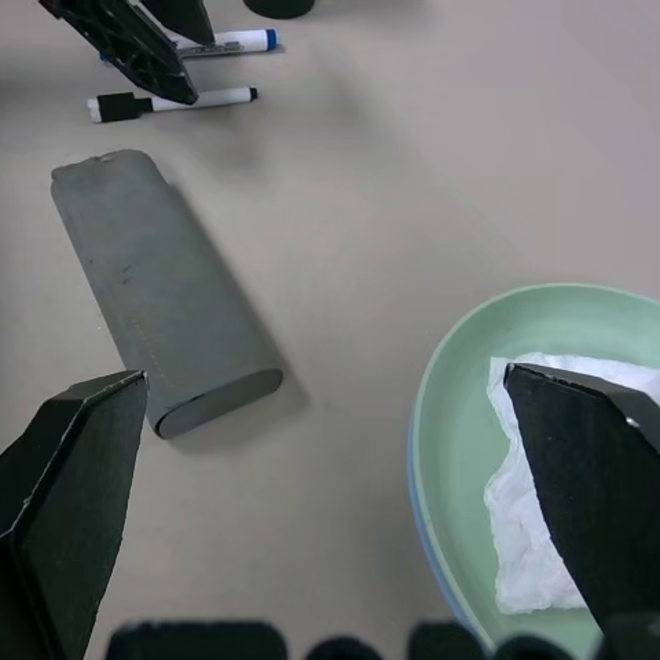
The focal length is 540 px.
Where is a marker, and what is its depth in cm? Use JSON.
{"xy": [107, 109], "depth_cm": 33.8}
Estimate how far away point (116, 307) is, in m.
0.252
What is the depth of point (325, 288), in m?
0.286
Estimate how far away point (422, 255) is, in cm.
30.3
